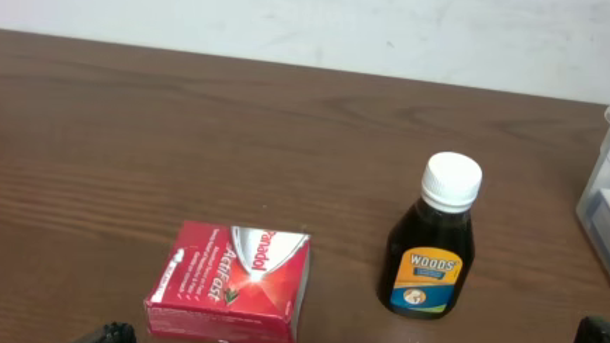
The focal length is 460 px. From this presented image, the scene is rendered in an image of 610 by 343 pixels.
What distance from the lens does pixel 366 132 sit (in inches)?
19.03

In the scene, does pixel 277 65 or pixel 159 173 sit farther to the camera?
pixel 277 65

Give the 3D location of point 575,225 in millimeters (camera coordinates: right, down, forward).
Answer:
(236, 47, 376)

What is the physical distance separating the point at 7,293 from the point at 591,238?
0.433 metres

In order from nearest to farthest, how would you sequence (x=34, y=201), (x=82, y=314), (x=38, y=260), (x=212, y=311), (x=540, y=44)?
(x=212, y=311)
(x=82, y=314)
(x=38, y=260)
(x=34, y=201)
(x=540, y=44)

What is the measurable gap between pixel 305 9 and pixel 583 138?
36.6 centimetres

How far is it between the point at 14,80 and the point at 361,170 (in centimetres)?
40.4

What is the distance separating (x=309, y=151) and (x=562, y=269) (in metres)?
0.245

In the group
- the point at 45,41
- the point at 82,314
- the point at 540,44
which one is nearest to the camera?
the point at 82,314

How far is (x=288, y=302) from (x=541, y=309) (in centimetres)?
18.0

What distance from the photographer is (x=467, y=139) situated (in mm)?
483

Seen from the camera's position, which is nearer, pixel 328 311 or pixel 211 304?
pixel 211 304

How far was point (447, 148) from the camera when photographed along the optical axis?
0.468m

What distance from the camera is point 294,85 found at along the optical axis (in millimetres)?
565

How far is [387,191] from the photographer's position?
0.402 metres

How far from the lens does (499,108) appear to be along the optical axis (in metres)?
0.548

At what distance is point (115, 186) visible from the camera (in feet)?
1.285

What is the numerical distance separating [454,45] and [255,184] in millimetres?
331

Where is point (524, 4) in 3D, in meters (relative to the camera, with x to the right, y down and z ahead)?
(0.262, -0.198, 0.524)

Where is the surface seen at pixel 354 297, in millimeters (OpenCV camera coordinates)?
(34, 85, 306)

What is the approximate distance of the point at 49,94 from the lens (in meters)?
0.514

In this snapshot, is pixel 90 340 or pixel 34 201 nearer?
pixel 90 340

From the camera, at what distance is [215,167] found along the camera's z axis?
0.421 meters
